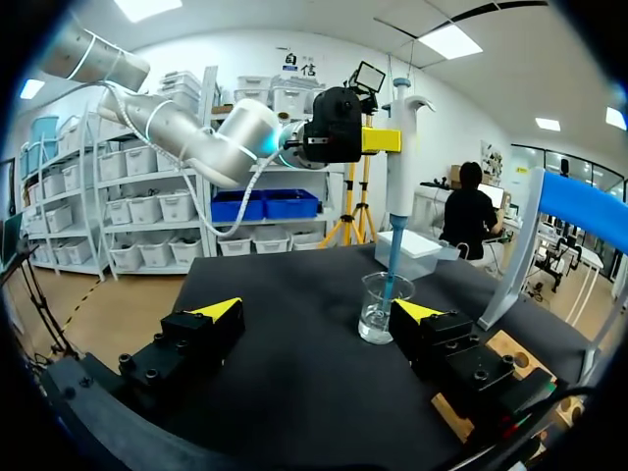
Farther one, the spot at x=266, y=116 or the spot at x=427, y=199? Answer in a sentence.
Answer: Of the pair the spot at x=266, y=116 and the spot at x=427, y=199, the one farther out is the spot at x=427, y=199.
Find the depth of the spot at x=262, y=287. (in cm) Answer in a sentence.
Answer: Seen from the camera, the spot at x=262, y=287 lies at a depth of 35.8 cm.
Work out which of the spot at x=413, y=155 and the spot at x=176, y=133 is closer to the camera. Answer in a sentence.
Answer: In this photo, of the spot at x=413, y=155 and the spot at x=176, y=133, the one closer to the camera is the spot at x=413, y=155.
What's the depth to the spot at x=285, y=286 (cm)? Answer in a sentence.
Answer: Measured from the camera, the spot at x=285, y=286 is 37.0 cm away.
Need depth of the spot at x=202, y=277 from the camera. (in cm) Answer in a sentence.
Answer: Relative to the camera, the spot at x=202, y=277 sits at a depth of 36.7 cm.
